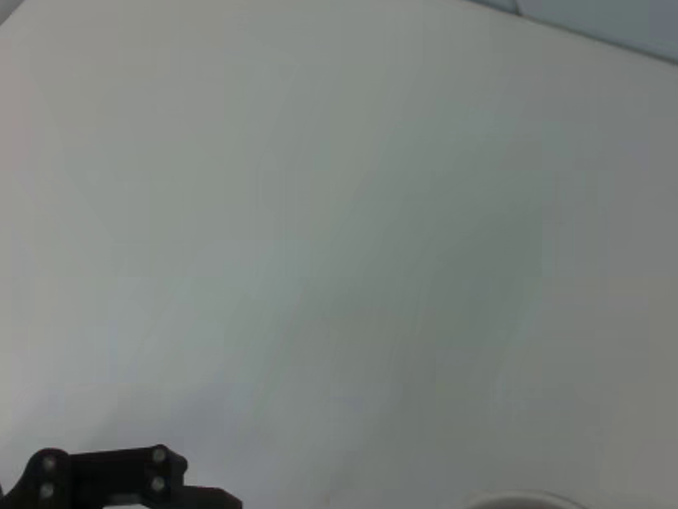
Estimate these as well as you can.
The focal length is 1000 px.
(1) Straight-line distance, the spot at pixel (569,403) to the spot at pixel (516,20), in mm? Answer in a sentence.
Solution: The spot at pixel (516,20) lies at a distance from the spot at pixel (569,403) of about 235 mm.
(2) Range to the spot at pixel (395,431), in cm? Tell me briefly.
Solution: The depth of the spot at pixel (395,431) is 46.4 cm.
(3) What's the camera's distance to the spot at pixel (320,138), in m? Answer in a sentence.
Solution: From where the picture was taken, the spot at pixel (320,138) is about 0.580 m away.
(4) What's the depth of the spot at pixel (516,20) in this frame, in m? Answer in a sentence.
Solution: Measured from the camera, the spot at pixel (516,20) is 0.568 m away.
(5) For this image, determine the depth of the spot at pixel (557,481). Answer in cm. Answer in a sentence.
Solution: The spot at pixel (557,481) is at a depth of 42.3 cm.
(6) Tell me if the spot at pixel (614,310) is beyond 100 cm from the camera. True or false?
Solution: false
